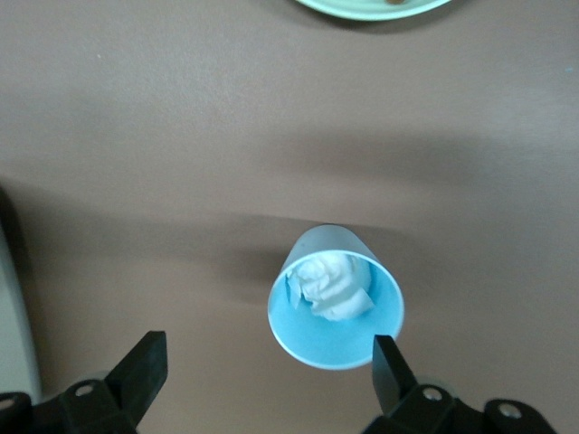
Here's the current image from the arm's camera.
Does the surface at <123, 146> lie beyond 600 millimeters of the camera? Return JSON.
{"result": false}
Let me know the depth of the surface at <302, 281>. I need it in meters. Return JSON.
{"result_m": 0.243}
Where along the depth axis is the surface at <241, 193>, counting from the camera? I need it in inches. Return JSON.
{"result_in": 10.5}
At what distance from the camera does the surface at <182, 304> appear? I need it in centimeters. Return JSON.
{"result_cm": 29.7}
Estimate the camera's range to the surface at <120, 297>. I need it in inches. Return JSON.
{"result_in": 11.7}
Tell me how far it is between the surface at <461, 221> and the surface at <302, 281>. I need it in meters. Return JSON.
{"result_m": 0.131}
